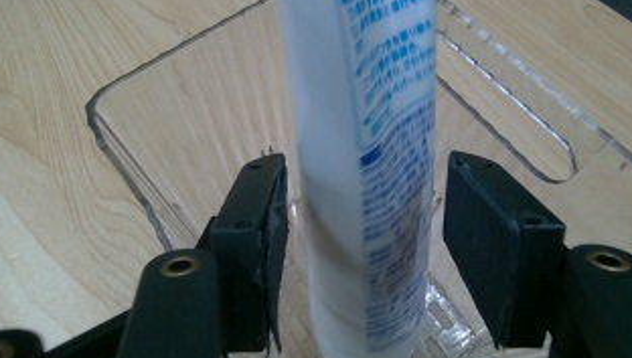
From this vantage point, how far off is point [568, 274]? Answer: about 66 mm
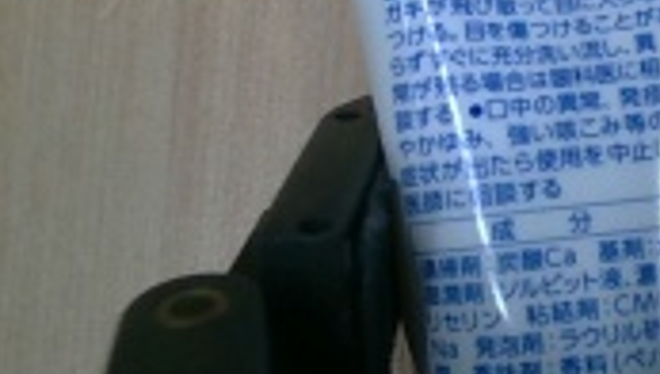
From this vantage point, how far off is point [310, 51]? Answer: about 111 mm
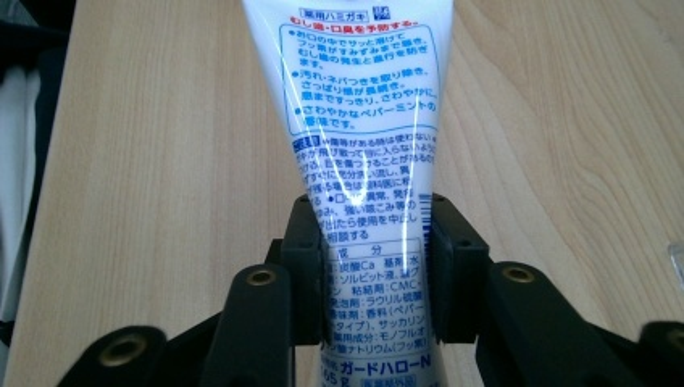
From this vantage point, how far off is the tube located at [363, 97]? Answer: about 84 mm
